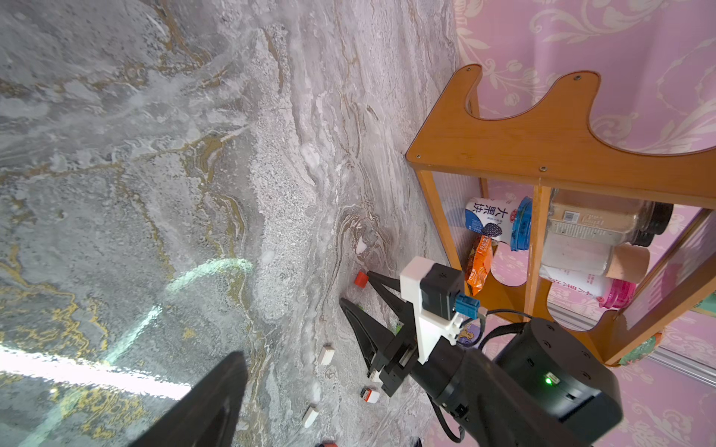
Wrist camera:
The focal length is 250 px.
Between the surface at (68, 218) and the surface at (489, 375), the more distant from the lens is the surface at (68, 218).
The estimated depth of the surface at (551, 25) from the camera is 331 millimeters.
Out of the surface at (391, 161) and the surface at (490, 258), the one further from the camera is the surface at (490, 258).
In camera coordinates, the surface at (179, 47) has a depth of 145 millimeters.
